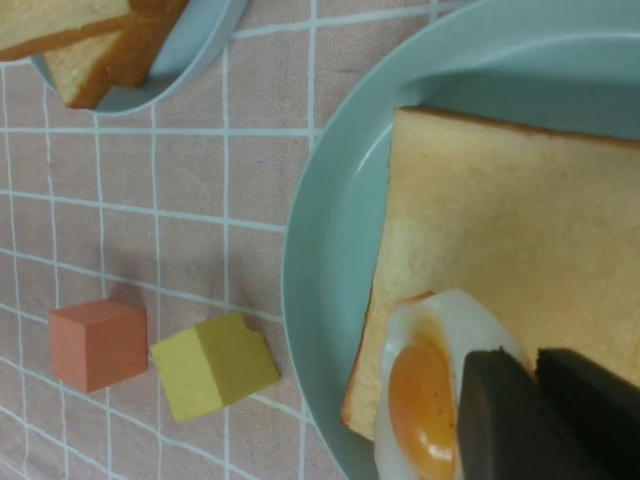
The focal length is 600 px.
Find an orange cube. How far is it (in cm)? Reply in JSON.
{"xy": [99, 329], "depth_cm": 30.0}
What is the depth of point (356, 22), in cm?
22.0
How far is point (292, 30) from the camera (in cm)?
23.8
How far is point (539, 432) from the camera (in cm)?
8.8
